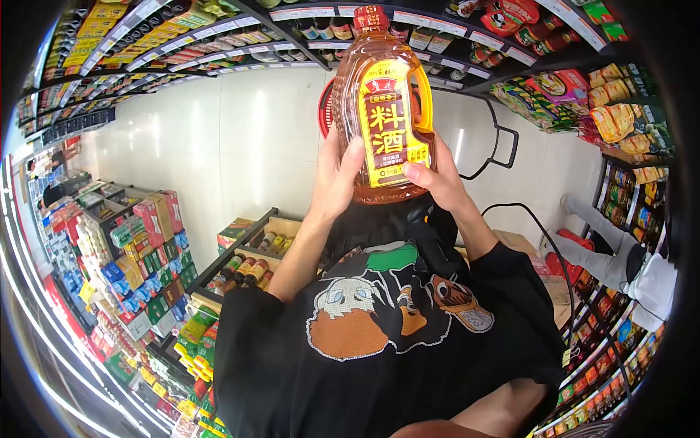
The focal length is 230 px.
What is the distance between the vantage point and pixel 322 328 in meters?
0.221

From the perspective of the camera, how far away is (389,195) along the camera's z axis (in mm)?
281

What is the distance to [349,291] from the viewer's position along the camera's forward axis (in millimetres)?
262

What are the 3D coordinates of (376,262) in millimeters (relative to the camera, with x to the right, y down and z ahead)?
(47, 68, 298)

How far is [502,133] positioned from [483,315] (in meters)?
1.219

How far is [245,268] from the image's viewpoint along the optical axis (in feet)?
3.110

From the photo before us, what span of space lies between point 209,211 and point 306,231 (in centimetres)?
160.2

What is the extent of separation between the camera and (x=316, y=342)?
20.5cm

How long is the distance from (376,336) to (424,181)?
171mm

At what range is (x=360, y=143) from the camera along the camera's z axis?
0.205 metres

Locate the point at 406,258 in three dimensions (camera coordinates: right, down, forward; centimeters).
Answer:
(8.8, 6.3, 29.5)

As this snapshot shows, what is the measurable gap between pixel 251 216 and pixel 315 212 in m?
1.406

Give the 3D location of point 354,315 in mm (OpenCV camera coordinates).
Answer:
(14, 114, 230)

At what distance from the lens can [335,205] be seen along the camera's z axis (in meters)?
0.263

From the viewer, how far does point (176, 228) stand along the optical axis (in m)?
1.575

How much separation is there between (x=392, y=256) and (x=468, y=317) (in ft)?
0.446

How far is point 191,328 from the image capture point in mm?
604

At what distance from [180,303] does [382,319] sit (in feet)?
7.381
